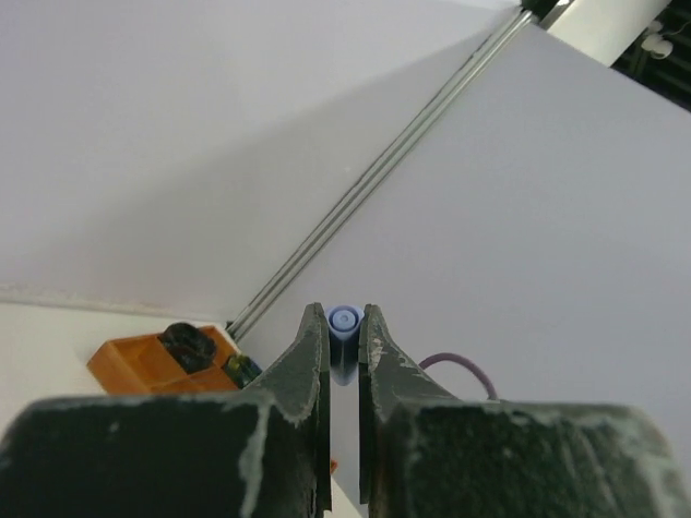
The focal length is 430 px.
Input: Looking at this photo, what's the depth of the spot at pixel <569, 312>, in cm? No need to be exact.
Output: 76 cm.
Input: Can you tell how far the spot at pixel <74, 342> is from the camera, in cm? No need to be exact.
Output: 59 cm.
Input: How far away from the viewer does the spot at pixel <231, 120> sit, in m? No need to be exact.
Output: 0.62 m.
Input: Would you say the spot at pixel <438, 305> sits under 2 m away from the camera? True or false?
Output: True.
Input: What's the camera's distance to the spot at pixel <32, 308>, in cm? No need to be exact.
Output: 59 cm.
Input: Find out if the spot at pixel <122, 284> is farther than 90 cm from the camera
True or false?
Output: False.
